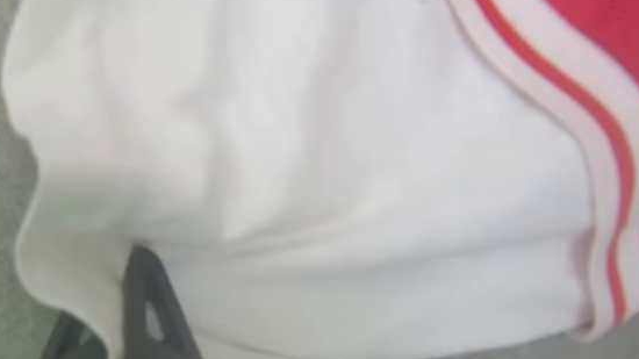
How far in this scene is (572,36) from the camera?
131mm

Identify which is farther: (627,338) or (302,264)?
(627,338)

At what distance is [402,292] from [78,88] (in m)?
0.072

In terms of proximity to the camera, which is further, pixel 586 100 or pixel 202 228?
pixel 586 100

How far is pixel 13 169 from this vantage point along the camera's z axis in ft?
0.291

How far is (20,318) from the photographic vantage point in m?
0.087

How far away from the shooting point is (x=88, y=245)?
8.8 centimetres

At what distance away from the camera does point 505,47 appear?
0.126 meters

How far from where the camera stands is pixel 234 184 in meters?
0.097

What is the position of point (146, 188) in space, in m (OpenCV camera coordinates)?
(-0.027, 0.001, 0.090)

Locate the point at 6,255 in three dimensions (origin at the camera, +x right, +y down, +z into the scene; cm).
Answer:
(-5.2, 1.3, 8.7)

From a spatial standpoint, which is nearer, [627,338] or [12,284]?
[12,284]

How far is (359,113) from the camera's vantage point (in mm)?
112

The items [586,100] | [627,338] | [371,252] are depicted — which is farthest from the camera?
[627,338]

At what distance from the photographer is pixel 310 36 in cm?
10.8

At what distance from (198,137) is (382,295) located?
48 millimetres

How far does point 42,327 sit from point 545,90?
106mm

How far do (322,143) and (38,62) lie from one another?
0.170 feet

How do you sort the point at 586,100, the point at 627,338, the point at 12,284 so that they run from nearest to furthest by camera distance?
the point at 12,284
the point at 586,100
the point at 627,338

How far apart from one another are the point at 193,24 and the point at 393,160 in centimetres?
4.4

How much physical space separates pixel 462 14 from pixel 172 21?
5.7 cm

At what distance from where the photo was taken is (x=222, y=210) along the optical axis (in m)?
0.095

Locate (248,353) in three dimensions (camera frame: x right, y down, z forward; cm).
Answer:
(-1.3, 3.2, 10.5)
